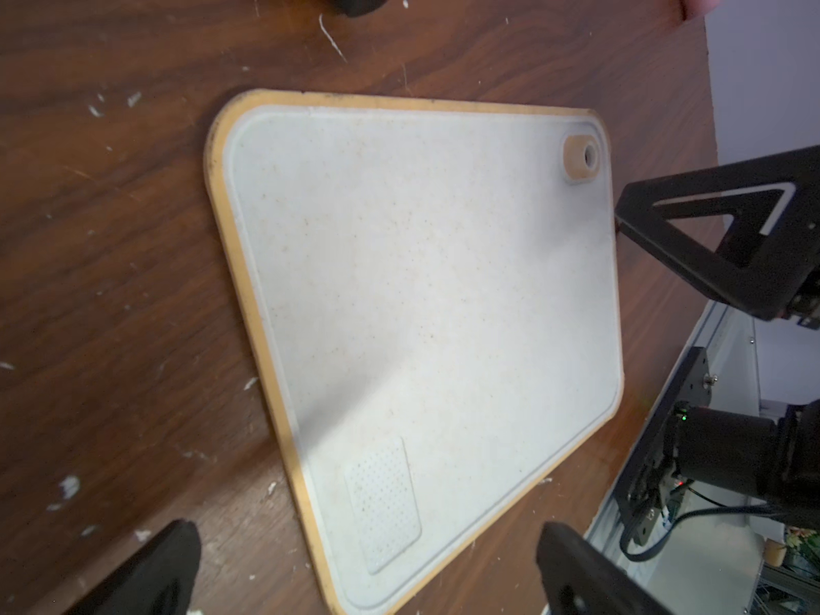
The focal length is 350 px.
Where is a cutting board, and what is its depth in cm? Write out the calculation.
Location: (416, 223)
Endpoints: (403, 98), (431, 578)
Size in the image = sqrt((431 - 403)^2 + (578 - 98)^2) = 481 px
True size: about 20.6 cm
Depth = focal length * true size / size in the image = 350 * 20.6 / 481 = 15.0 cm
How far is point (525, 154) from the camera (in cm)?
19.0
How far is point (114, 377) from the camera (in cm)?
9.8
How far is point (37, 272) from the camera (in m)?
0.089
